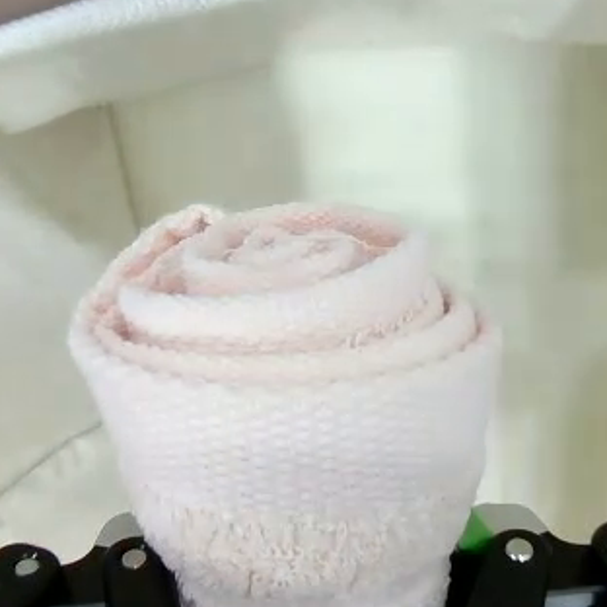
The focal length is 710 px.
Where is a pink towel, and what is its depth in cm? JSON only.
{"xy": [292, 384], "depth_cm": 8.6}
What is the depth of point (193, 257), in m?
0.11
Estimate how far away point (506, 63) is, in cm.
22.2
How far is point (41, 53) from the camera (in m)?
0.14
